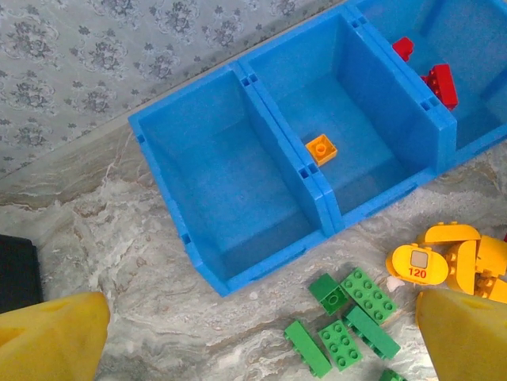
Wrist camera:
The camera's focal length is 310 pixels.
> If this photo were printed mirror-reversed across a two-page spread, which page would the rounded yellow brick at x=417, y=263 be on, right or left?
left
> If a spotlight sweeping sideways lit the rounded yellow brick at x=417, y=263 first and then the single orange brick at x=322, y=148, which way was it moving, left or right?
left
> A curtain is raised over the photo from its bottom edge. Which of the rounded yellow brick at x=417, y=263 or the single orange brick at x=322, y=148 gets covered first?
the rounded yellow brick
